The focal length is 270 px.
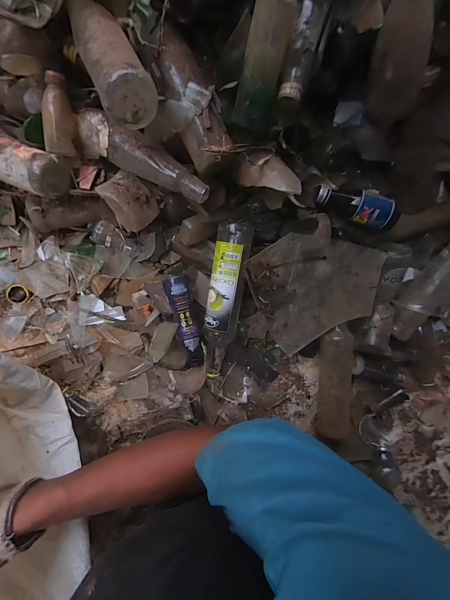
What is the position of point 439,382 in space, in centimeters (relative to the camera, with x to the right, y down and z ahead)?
(48.0, 18.5, 60.9)

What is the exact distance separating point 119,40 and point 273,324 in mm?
418

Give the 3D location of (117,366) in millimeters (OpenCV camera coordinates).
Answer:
(-190, 117, 480)

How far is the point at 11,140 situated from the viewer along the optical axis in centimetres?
39.5

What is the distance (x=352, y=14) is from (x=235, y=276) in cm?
34.3

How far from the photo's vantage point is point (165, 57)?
12.93 inches

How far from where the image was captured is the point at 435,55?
35.7 cm

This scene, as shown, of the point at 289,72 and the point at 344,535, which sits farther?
the point at 289,72

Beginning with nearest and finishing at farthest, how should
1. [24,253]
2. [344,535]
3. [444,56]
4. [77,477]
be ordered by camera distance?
1. [344,535]
2. [77,477]
3. [444,56]
4. [24,253]

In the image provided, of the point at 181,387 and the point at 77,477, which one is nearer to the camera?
the point at 77,477

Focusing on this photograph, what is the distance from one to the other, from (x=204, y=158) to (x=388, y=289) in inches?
15.66

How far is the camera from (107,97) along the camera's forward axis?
0.285m

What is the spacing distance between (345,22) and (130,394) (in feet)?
2.018

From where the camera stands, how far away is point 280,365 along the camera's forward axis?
1.799ft

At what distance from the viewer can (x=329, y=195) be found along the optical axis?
43.9 centimetres

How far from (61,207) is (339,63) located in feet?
1.502

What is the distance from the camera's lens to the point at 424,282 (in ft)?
1.673

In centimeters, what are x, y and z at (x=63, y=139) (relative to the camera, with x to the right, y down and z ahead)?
(-23.4, -23.3, 39.4)

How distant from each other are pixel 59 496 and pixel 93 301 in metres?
0.292

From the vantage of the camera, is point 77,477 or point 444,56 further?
point 444,56

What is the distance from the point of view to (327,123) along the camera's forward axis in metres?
0.421

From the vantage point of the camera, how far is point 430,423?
0.596m

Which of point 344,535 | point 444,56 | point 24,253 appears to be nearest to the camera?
point 344,535
